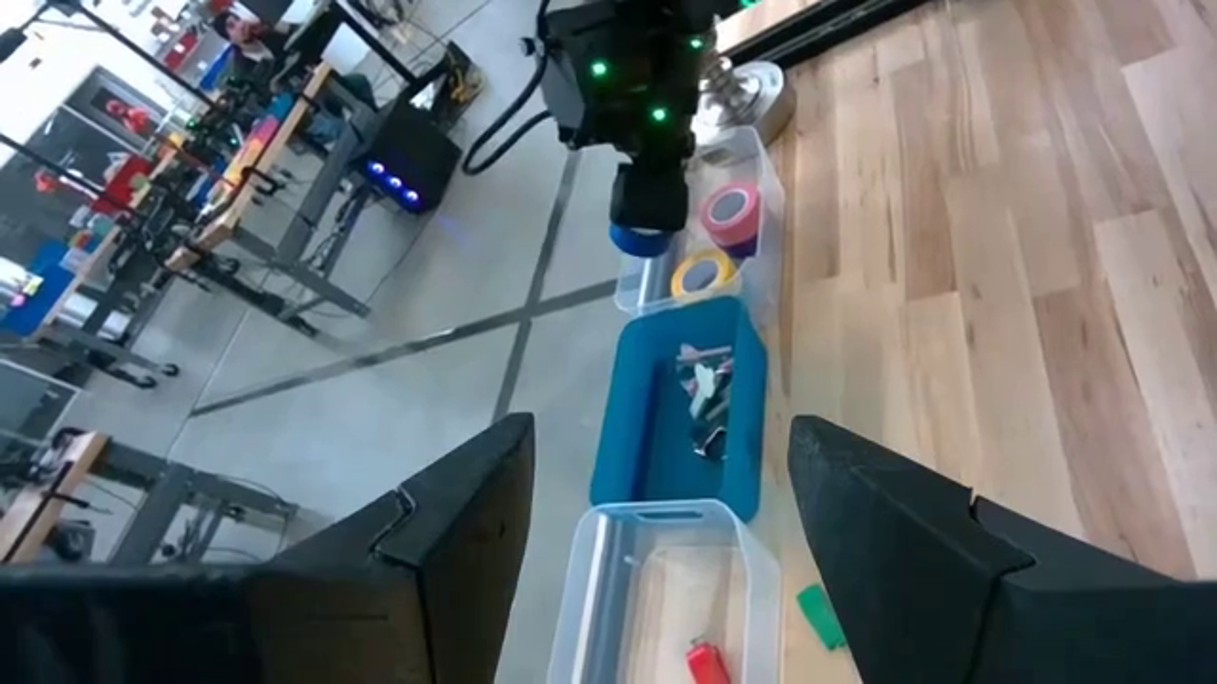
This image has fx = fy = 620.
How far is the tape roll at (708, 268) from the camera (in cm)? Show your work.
Actual span ≈ 6.0 cm
Edge pixels: (672, 280), (730, 262)
Apparent span = √((730 - 672)² + (280 - 262)²) = 61 px
Depth = focal length · actual span / apparent span = 620 · 6.0 / 61 = 61.0 cm
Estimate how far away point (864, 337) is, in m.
0.50
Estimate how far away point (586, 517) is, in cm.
47.4
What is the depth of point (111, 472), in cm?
257.0
